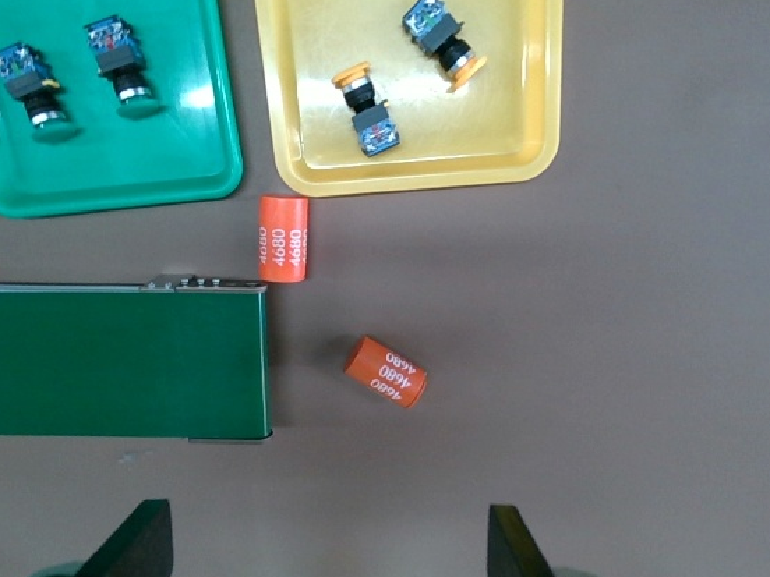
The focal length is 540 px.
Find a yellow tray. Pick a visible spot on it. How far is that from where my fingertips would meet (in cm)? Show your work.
Where the fingertips would meet: at (334, 517), depth ~ 16.4 cm
Yellow tray: at (488, 131), depth ~ 52.1 cm
Ahead = object depth - fingertip depth = 52.1 - 16.4 = 35.7 cm
Right of the fingertips ~ 12.6 cm
Down from the fingertips ~ -24.4 cm
Total distance = sqrt(ahead**2 + right**2 + down**2) = sqrt(35.7**2 + 12.6**2 + (-24.4)**2) = 45.0 cm
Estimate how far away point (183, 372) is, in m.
0.520
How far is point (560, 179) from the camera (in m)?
0.534
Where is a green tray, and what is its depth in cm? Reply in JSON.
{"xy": [179, 155], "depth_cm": 52.5}
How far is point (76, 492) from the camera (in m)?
0.634
